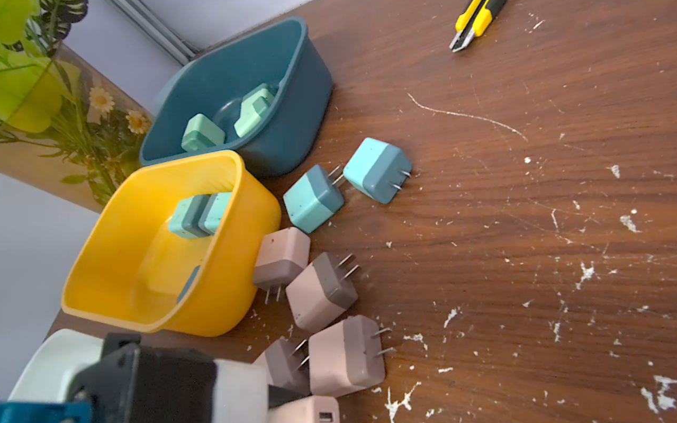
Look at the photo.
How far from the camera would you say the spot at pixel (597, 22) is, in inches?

About 11.4 in from the camera.

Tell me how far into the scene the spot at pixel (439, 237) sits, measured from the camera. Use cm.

Roughly 27.3 cm.

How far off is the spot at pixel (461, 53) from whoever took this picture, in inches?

It's about 14.7 in away.

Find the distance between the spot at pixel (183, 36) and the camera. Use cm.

Somewhere near 82.4 cm.

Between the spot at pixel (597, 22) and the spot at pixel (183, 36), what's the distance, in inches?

The distance is about 30.2 in.

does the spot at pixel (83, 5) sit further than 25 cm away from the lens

yes

